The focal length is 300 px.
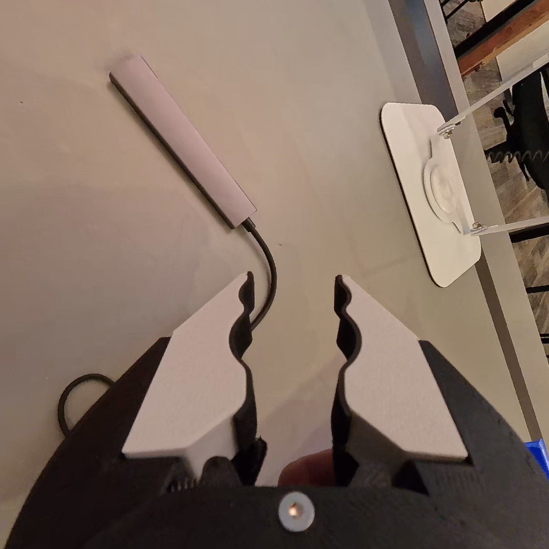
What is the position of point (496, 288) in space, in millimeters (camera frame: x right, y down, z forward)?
(362, 25, 455)

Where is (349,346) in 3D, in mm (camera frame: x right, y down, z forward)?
(27, 26, 100)

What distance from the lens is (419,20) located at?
45.5 centimetres

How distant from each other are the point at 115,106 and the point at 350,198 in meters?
0.194

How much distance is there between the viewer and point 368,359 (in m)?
0.081

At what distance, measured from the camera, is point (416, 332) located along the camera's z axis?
0.310 metres

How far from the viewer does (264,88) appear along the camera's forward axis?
0.256m

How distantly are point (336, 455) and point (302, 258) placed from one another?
143 mm

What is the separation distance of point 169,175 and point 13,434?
0.153m

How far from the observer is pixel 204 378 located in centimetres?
7.8

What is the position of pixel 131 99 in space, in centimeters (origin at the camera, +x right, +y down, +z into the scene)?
(-7.8, -9.7, 18.8)

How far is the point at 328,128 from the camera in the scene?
0.961 feet

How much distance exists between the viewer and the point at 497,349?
0.419m

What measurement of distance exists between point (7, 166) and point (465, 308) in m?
0.459

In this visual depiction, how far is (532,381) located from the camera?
1.558 ft

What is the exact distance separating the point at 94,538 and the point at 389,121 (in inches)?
16.01

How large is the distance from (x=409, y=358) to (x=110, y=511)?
77 mm

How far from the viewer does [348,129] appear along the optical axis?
311 millimetres
